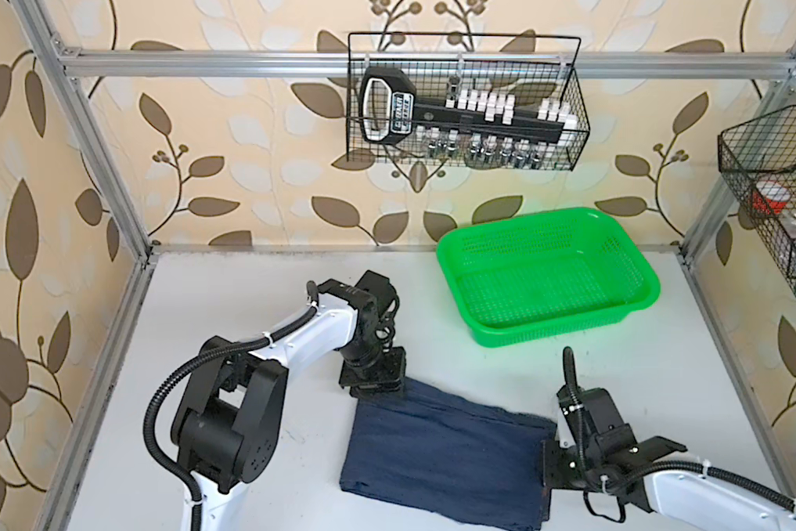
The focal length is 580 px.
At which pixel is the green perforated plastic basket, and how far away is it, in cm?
(517, 278), 117.4 cm
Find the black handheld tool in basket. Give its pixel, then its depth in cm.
(390, 111), 86.7 cm
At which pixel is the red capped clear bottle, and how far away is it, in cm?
(771, 197), 82.3 cm
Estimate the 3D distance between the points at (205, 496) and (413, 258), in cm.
74.3
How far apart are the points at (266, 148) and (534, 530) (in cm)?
79.1
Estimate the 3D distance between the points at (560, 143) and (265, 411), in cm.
60.0
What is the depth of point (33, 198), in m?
0.901
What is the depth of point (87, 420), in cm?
103.1
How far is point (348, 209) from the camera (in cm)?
118.5
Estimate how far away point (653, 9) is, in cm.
88.1
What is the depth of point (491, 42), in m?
0.910
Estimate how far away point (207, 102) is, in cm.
99.6
